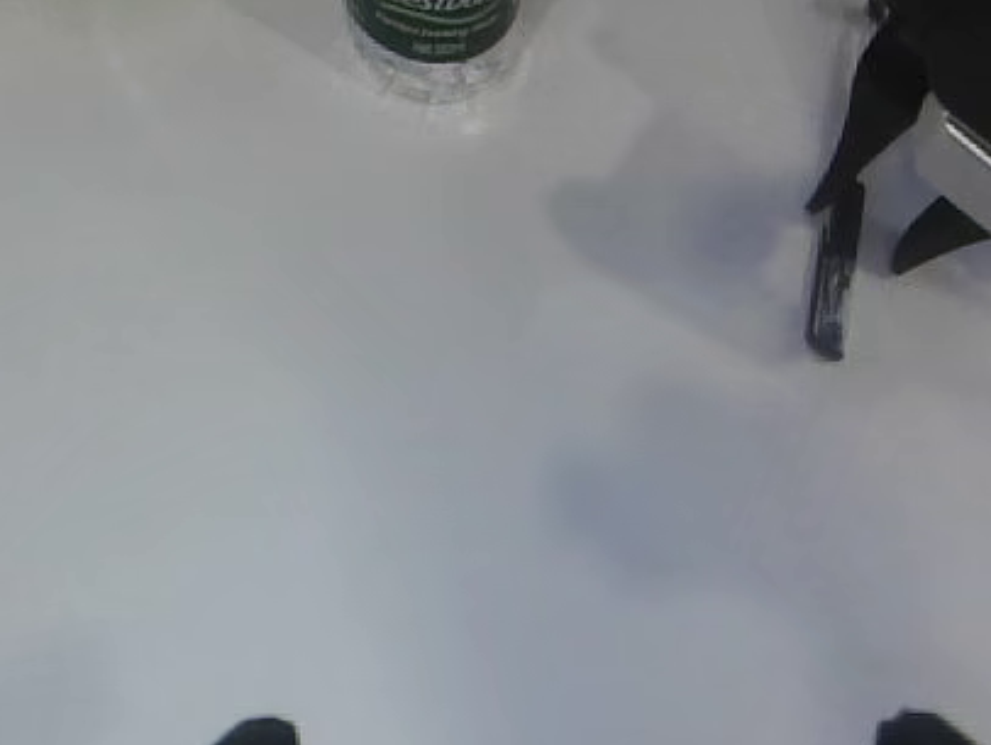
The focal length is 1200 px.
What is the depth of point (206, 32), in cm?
42.2
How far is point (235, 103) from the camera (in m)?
0.41
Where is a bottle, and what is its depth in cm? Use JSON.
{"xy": [433, 1], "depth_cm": 37.1}
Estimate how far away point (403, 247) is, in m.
0.40
